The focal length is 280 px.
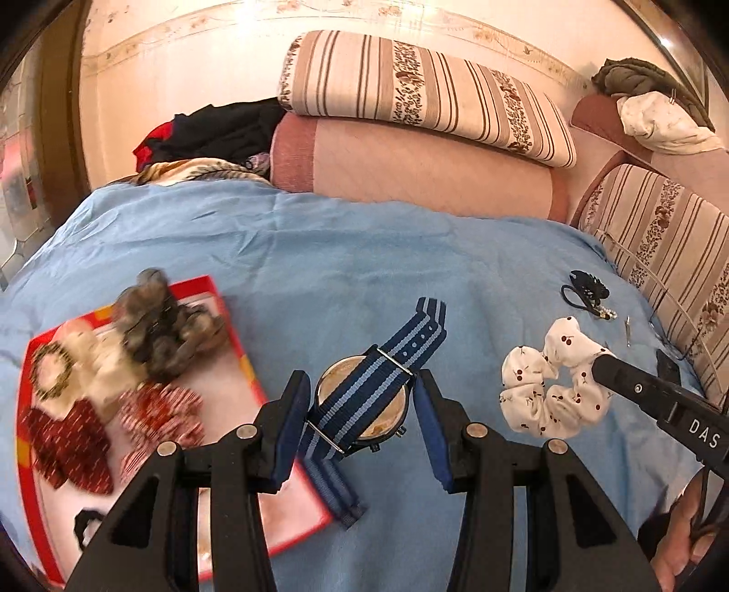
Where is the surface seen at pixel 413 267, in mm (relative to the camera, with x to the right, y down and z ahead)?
(70, -52, 380)

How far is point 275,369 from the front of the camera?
0.770 ft

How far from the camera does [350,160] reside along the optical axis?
539 mm

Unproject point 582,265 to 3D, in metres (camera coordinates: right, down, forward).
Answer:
(0.484, -0.087, 0.473)

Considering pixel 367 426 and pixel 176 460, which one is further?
pixel 367 426

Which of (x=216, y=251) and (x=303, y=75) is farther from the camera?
(x=303, y=75)

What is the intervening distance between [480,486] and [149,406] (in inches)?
8.03

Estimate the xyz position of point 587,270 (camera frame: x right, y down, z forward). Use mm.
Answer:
(486, -75, 459)

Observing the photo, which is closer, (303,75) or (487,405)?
(487,405)

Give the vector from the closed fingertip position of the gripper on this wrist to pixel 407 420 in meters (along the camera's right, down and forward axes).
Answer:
(0.037, 0.059, 0.083)

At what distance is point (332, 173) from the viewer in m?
0.550

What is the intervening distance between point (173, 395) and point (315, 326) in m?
0.154

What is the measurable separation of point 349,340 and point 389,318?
0.186 feet

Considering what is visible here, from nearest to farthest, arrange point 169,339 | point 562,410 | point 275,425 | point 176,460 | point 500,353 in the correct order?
point 176,460, point 275,425, point 562,410, point 169,339, point 500,353

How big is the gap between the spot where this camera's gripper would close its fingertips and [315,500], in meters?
0.099

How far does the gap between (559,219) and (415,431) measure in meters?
0.760

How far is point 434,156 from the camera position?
54.5cm

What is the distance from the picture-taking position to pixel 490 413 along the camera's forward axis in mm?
227

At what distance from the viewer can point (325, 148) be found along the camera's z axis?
52.6 cm

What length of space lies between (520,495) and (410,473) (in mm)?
97

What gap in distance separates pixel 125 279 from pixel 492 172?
0.751 meters

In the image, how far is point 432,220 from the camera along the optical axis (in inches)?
20.12

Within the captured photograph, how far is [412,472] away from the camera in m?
0.179

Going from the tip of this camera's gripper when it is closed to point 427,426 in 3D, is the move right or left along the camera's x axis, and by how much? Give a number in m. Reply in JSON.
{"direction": "right", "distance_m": 0.023}

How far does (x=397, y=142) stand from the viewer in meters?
0.528

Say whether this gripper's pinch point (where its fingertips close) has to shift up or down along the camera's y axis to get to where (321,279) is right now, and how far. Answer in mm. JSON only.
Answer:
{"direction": "up", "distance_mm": 65}

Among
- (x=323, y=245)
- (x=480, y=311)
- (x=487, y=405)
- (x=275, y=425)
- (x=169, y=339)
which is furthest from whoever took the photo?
(x=323, y=245)
